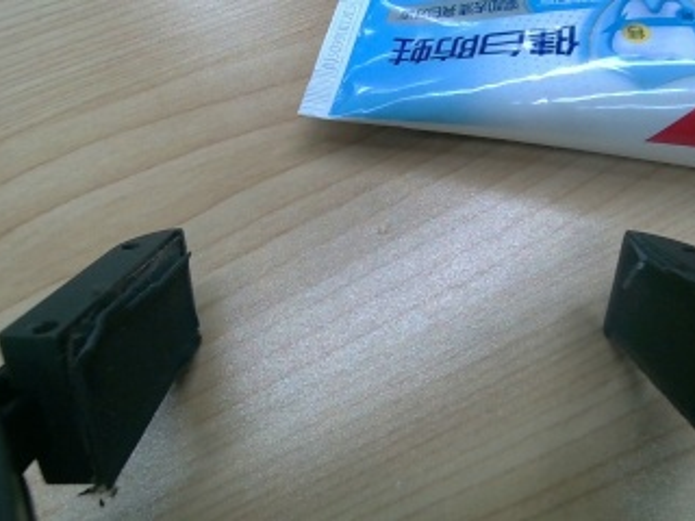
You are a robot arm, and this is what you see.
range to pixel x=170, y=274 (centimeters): 8.2
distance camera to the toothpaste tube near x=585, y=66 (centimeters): 9.9
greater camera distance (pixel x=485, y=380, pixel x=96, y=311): pixel x=485, y=380
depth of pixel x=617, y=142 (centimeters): 10.2
